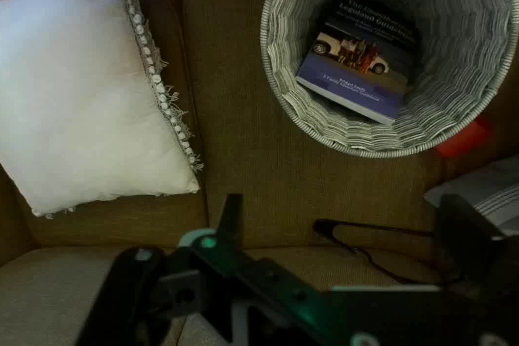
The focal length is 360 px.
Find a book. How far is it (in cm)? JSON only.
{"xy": [357, 66], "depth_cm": 60.9}
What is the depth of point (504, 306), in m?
0.08
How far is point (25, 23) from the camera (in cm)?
65.6
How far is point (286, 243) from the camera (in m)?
0.84
